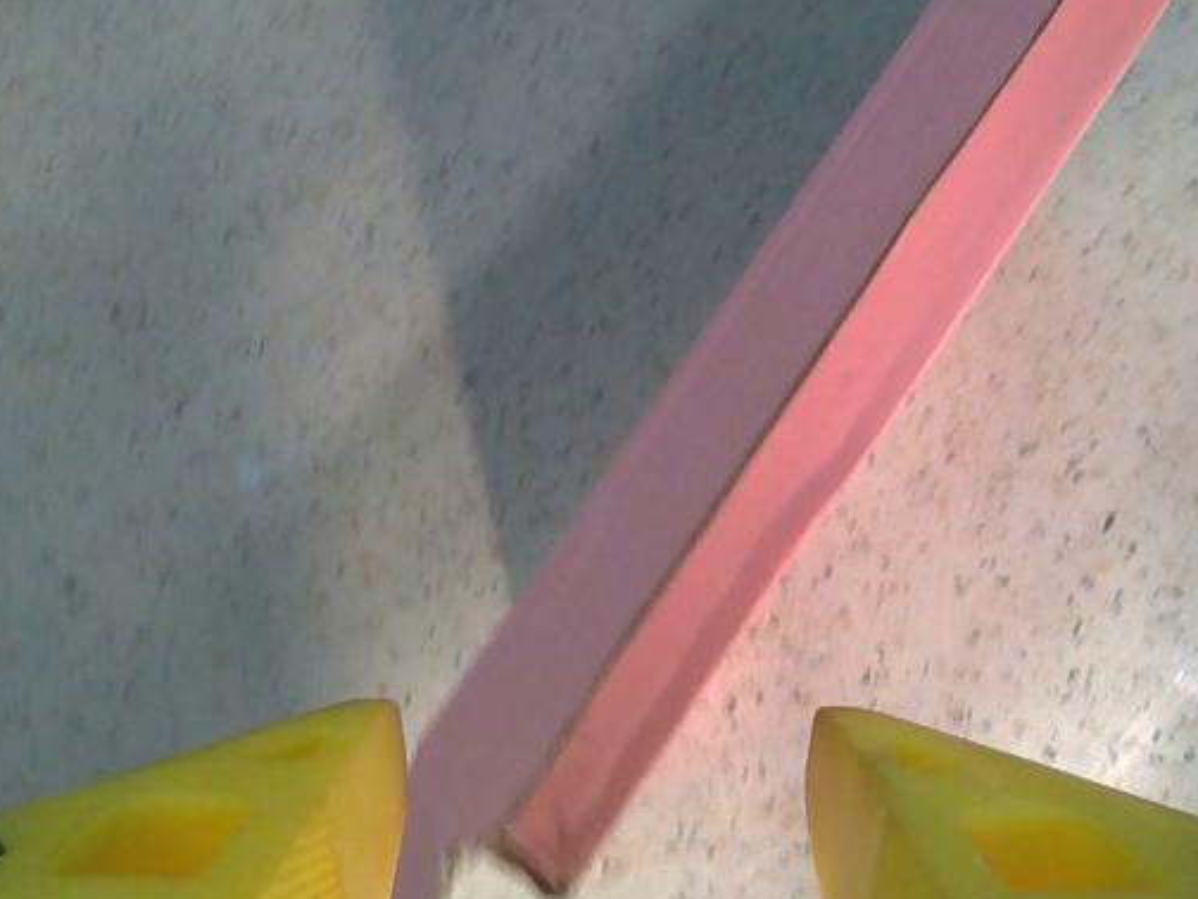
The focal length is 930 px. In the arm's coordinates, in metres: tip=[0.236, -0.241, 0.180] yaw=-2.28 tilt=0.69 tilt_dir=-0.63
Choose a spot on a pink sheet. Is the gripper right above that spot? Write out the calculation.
Pink sheet: at (531, 762)
Where the gripper would land: (622, 715)
Gap right in the image: about -0.013 m
Gap up in the image: about -0.006 m
Image right, in the arm's axes = (cos(yaw), sin(yaw)) = (cos(-2.28), sin(-2.28)) = (-0.651, -0.759)
Image up, in the arm's axes = (-sin(yaw), cos(yaw)) = (0.759, -0.651)
Move = gap right * image right + gap up * image up = -0.013 * (-0.651, -0.759) + (-0.006) * (0.759, -0.651) = (0.004, 0.014) m
Target = tip + move = (0.236, -0.241) + (0.004, 0.014) = (0.240, -0.227) m
Distance to move = sqrt(0.004^2 + 0.014^2) = 0.015 m
Lined up (within 0.02 m)? 0.015 < 0.02, so yes
